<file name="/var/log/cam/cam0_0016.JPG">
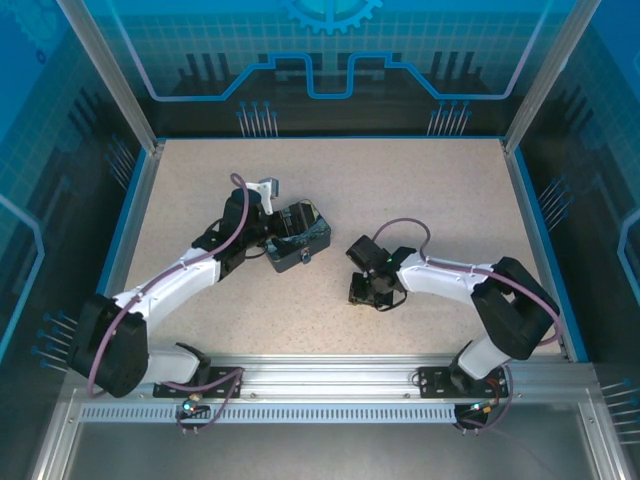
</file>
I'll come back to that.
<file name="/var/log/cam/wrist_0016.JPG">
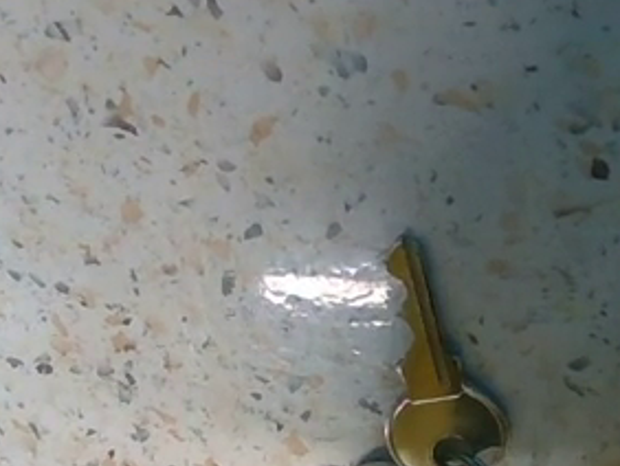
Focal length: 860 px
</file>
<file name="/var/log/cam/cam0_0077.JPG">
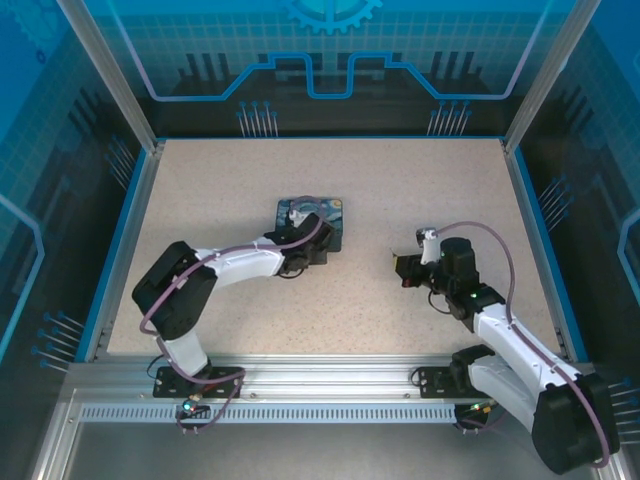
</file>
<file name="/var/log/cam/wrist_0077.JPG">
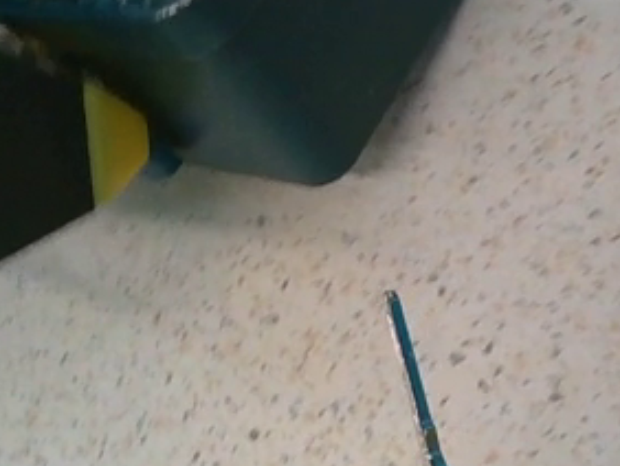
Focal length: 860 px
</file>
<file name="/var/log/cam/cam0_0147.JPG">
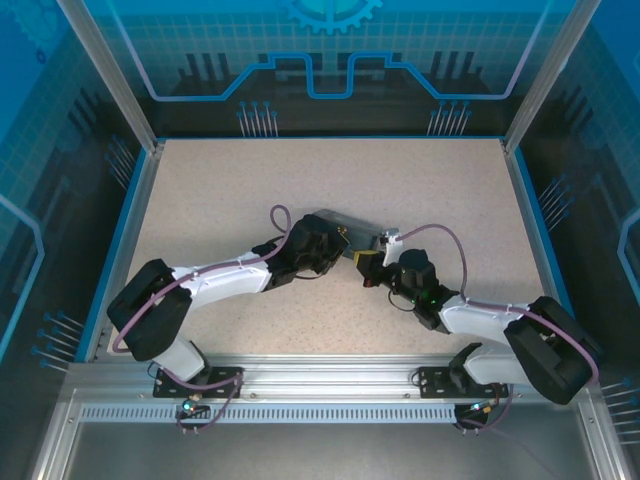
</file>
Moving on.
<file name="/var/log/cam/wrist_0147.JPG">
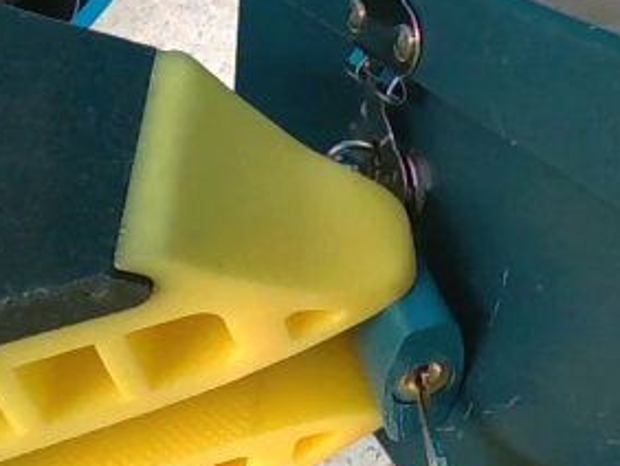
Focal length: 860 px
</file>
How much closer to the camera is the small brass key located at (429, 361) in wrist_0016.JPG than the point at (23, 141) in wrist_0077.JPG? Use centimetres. 13.8 centimetres
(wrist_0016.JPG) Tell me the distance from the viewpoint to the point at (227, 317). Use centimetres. 10.7 centimetres
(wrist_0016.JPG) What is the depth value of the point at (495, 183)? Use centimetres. 8.6 centimetres
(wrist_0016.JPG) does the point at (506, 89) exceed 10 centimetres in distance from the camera No
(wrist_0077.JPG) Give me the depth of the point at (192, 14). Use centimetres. 20.9 centimetres
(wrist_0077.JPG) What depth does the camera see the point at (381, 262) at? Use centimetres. 26.2 centimetres
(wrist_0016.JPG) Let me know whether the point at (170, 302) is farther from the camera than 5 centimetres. Yes
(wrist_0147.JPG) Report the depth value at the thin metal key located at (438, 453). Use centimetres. 11.2 centimetres
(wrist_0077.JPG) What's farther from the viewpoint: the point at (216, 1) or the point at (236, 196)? The point at (236, 196)
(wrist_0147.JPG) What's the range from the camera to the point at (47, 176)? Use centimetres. 9.1 centimetres
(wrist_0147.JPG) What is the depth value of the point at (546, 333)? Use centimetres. 9.4 centimetres
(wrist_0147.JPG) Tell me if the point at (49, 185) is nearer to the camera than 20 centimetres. Yes
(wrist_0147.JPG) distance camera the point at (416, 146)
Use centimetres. 11.4 centimetres
